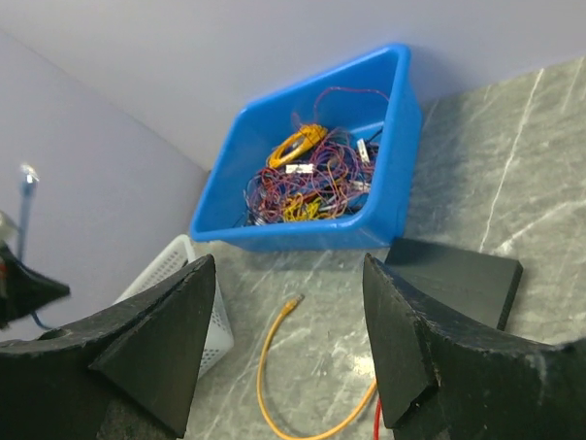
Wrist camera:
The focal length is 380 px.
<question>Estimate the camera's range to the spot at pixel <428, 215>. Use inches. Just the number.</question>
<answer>20.9</answer>
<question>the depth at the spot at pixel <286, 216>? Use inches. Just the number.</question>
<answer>25.1</answer>
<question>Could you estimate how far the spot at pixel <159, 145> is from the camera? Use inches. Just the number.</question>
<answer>39.2</answer>
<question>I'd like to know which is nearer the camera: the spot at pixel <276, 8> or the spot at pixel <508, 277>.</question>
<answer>spot at pixel <508, 277></answer>
